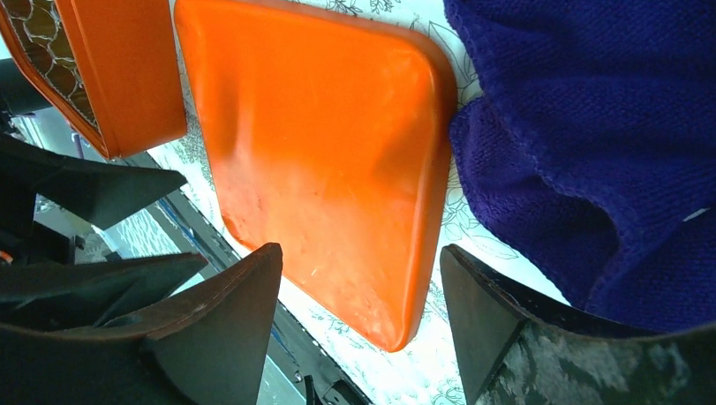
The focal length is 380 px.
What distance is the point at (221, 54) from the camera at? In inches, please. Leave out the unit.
8.4
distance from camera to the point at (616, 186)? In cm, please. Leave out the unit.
8.4
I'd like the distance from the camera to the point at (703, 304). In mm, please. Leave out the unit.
85
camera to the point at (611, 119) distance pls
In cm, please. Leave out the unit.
8.8
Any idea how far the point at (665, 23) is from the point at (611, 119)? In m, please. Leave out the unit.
0.021
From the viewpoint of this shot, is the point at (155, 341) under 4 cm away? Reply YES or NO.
NO
